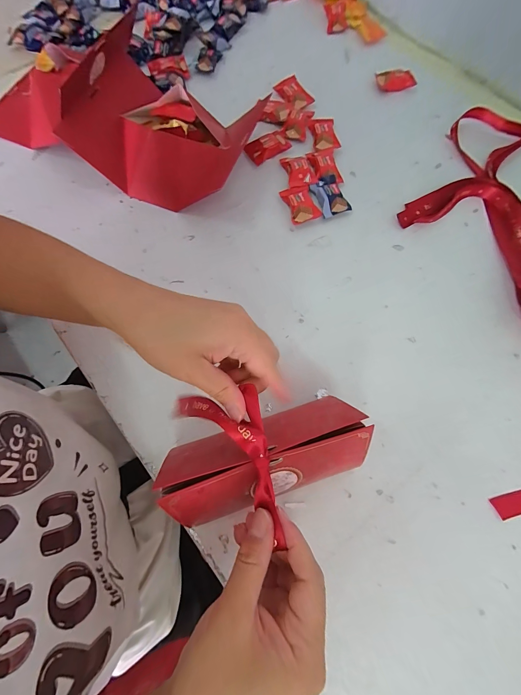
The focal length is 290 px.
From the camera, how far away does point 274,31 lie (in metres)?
0.470

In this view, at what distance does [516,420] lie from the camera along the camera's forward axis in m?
0.294

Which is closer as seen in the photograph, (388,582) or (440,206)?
(388,582)

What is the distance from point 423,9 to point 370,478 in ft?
2.241

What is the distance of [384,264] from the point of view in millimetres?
349

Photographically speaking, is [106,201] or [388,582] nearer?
[388,582]

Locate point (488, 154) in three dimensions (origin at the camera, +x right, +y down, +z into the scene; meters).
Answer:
(0.310, -0.263, 0.397)

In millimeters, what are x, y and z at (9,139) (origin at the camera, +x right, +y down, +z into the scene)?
(-340, -281, 394)

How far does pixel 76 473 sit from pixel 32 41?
62.3cm

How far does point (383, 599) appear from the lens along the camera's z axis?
0.814 ft

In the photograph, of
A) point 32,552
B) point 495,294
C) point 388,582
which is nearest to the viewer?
point 32,552

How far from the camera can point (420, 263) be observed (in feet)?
1.152

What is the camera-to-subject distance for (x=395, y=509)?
270 mm

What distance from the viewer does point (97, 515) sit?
0.246 metres

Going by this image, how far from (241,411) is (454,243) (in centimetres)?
34.4

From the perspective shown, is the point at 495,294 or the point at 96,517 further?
the point at 495,294

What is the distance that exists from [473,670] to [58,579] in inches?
12.89

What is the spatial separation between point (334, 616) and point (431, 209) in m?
0.444

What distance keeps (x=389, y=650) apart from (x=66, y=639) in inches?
9.51

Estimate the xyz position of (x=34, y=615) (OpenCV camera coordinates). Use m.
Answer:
(-0.128, 0.153, 0.166)

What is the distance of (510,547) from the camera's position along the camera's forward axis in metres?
0.262

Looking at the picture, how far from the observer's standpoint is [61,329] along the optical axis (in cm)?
31.4

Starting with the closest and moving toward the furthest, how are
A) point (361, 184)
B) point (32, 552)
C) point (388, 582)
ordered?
point (32, 552) → point (388, 582) → point (361, 184)
